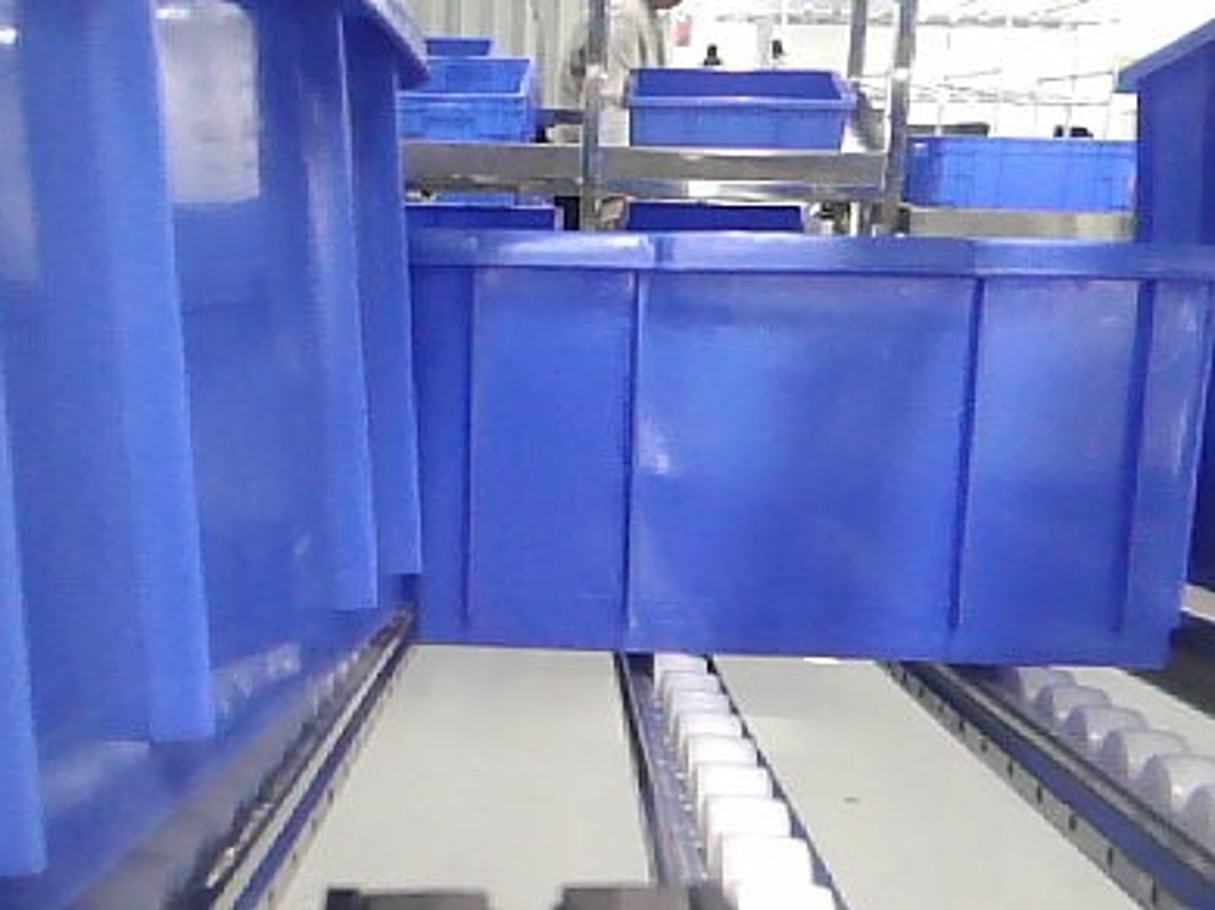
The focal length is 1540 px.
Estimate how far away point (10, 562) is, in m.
0.20
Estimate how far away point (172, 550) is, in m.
0.27
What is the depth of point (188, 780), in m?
0.29
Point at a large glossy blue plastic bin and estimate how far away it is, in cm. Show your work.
Pixel: (724, 444)
Endpoints: (821, 651), (832, 240)
Size in pixels = √((832 − 821)² + (651 − 240)²) = 411 px
True size ≈ 16.4 cm
Distance = focal length × true size ÷ size in pixels = 1540 × 16.4 ÷ 411 = 61.5 cm
